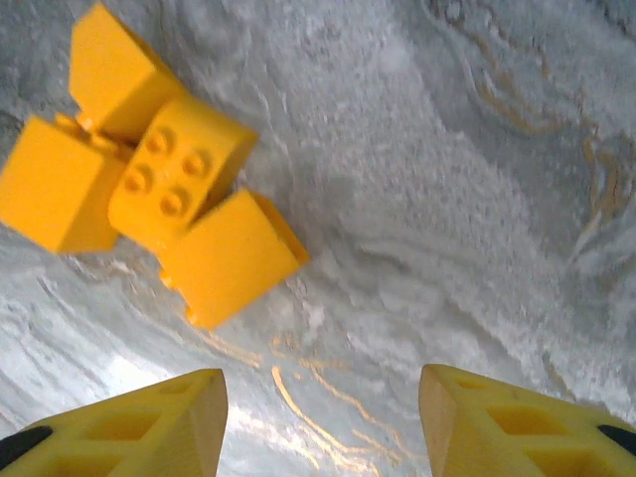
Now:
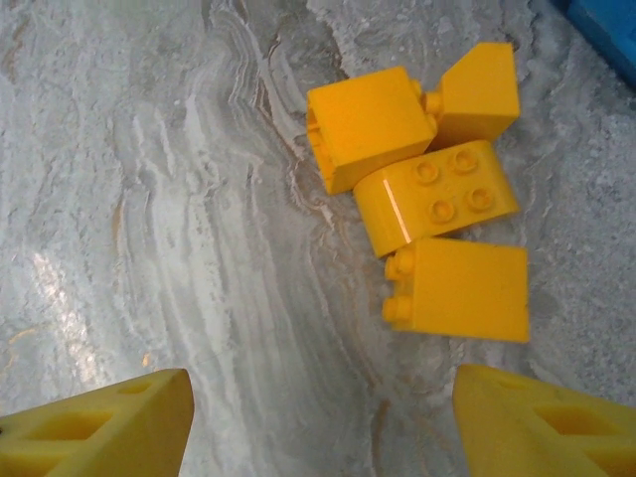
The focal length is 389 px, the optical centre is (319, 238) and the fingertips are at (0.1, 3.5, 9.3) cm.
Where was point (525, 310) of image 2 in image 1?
[279, 241]
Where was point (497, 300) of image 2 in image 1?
[252, 254]
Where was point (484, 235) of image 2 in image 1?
[249, 172]
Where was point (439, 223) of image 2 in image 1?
[181, 215]
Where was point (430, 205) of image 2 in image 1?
[159, 208]
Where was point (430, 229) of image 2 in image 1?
[178, 226]
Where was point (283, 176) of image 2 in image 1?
[67, 265]
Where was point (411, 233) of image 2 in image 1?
[166, 242]
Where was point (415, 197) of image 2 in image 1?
[147, 209]
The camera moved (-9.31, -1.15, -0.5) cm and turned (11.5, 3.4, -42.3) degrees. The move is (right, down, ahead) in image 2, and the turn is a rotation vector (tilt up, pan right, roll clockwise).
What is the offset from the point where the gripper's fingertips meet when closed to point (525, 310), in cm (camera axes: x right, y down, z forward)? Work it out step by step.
In image 1: (279, 241)
Lens distortion: small
Corrected for the turn = (279, 241) rotated by (-11.5, -3.4, 42.3) degrees = (237, 277)
Shift in x = 237 − 525 = -288 px
Pixels from centre = 237 − 319 = -82 px
Depth = (focal length × move right − pixels from centre × move ahead) ÷ shift = (389 × (-9.31) − (-82) × (-0.5)) ÷ (-288) = (-3621.59 − 41) ÷ (-288) = -3662.59 ÷ (-288) = 12.7 cm
Right of the camera = (x − centre x) × depth ÷ focal length = (525 − 319) × 12.7 ÷ 389 = 6.7 cm
Down from the camera = (y − centre y) × depth ÷ focal length = (310 − 238) × 12.7 ÷ 389 = 2.4 cm
From the fingertips = (right, down, depth) − fingertips = (6.7, 2.4, 12.7) − (0.1, 3.5, 9.3) = (6.6, -1.1, 3.4) cm
Would the fingertips close on that exact spot? no
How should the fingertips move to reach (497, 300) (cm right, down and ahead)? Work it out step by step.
In image 1: (252, 254)
Lens distortion: small
Corrected for the turn = (252, 254) rotated by (-11.5, -3.4, 42.3) degrees = (208, 268)
Shift in x = 208 − 497 = -289 px
Pixels from centre = 208 − 319 = -111 px
Depth = (focal length × move right − pixels from centre × move ahead) ÷ shift = (389 × (-9.31) − (-111) × (-0.5)) ÷ (-289) = (-3621.59 − 55.5) ÷ (-289) = -3677.09 ÷ (-289) = 12.7 cm
Right of the camera = (x − centre x) × depth ÷ focal length = (497 − 319) × 12.7 ÷ 389 = 5.8 cm
Down from the camera = (y − centre y) × depth ÷ focal length = (300 − 238) × 12.7 ÷ 389 = 2.0 cm
From the fingertips = (right, down, depth) − fingertips = (5.8, 2.0, 12.7) − (0.1, 3.5, 9.3) = (5.7, -1.5, 3.4) cm
Would the fingertips close on that exact spot? no
